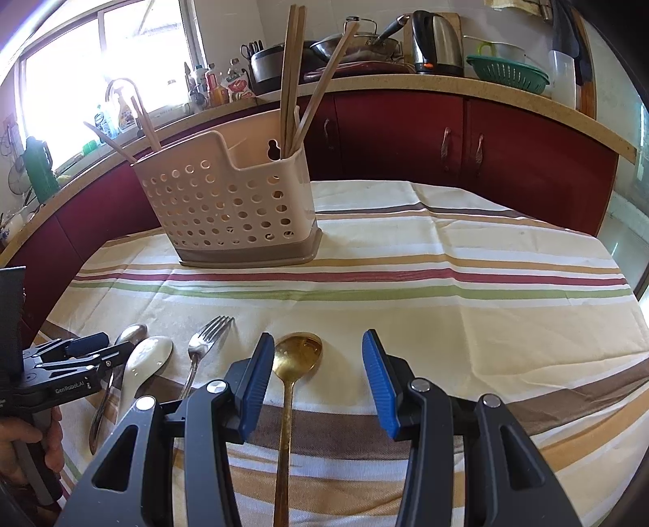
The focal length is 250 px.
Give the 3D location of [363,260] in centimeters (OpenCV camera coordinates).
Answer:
(4.6, -1.7, 24.0)

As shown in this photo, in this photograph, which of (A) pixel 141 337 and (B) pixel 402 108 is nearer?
(A) pixel 141 337

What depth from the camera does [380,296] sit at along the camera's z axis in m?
0.20

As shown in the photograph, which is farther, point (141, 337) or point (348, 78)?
point (348, 78)

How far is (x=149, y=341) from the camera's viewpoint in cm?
18.7

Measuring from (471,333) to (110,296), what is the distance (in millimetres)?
442

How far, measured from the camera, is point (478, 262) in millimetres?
212

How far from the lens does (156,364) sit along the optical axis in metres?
0.17

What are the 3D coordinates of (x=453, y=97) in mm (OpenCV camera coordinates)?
(288, -378, 358)

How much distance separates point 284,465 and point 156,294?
241mm

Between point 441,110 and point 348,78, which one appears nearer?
point 441,110

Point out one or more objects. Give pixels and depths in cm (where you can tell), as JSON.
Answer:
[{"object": "striped cloth", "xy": [446, 291], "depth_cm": 19.2}, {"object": "green colander", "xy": [507, 76]}, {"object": "gold spoon", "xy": [297, 350], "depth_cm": 17.6}, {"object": "beige perforated utensil holder", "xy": [227, 202], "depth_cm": 21.2}, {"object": "kettle", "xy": [437, 43]}]

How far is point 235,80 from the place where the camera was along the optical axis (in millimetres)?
867

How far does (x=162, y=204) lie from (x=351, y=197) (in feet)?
0.90

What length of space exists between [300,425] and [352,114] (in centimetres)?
69.5

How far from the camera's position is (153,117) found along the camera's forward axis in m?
0.89

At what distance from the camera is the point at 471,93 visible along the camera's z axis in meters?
0.32

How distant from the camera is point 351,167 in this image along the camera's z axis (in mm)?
691
